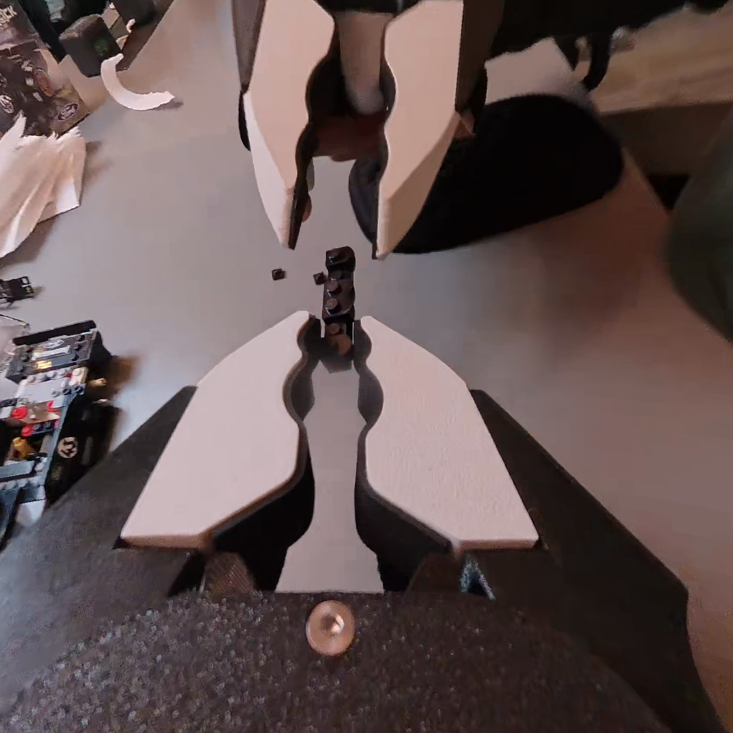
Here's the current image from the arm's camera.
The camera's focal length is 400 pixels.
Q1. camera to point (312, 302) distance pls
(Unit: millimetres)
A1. about 278 millimetres

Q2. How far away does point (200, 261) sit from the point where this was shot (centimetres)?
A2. about 32 centimetres

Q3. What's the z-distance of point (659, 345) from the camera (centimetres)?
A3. about 22 centimetres

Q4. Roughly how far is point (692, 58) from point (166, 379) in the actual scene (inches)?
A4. about 84 inches

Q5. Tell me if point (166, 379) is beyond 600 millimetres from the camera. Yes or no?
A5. no

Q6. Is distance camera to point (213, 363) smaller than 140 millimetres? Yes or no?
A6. no

